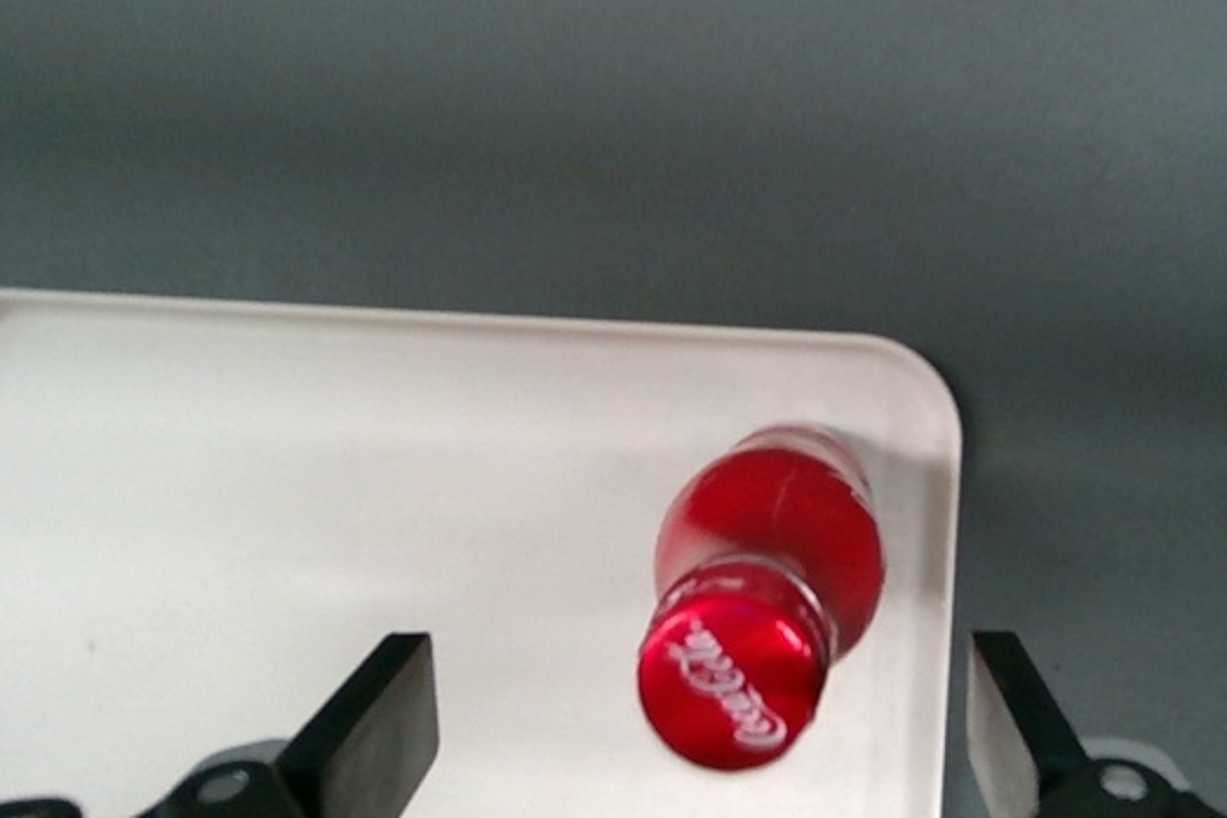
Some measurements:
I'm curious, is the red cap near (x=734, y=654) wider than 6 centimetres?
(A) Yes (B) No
B
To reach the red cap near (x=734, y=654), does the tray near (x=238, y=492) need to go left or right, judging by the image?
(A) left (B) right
B
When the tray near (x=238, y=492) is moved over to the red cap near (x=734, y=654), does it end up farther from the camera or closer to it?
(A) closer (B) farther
A
